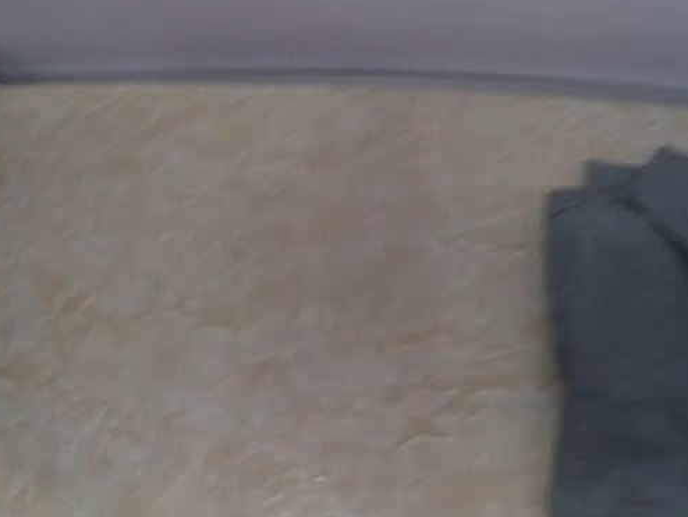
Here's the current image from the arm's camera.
Determine whether the surface at x=350, y=80 or the surface at x=635, y=392 is closer to the camera.
Answer: the surface at x=635, y=392
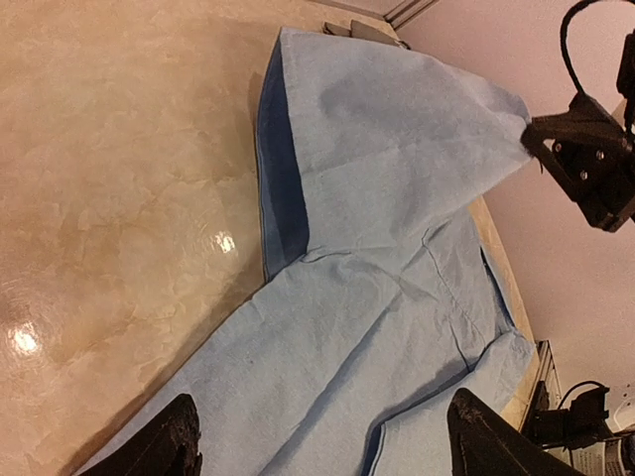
Determine whether the surface at x=116, y=77 or the surface at x=179, y=459 is closer to the camera.
Answer: the surface at x=179, y=459
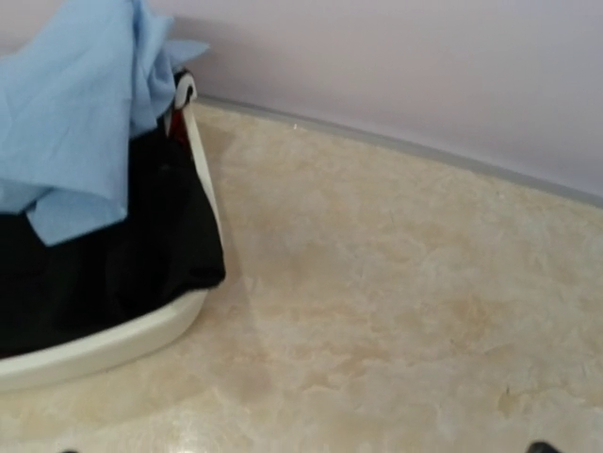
Determine whether the surface at x=575, y=327 or the surface at x=82, y=222 is closer to the camera.
Answer: the surface at x=82, y=222
